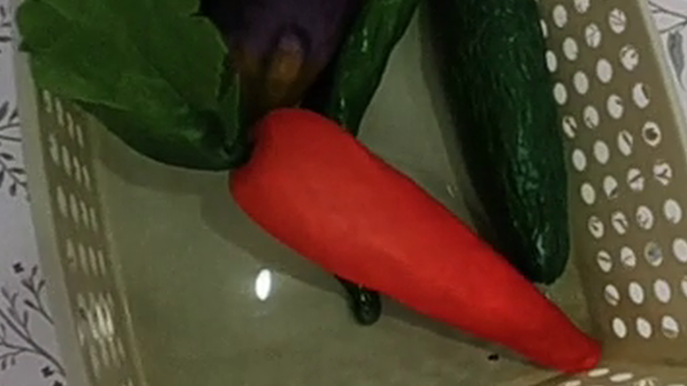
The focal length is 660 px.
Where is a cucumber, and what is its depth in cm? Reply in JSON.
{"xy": [486, 12], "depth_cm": 25.5}
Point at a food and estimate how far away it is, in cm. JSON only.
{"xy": [313, 187], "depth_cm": 19.1}
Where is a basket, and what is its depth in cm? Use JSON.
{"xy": [210, 346], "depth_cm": 23.1}
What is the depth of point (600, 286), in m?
0.27
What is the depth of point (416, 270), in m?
0.21
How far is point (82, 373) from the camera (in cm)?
14.6
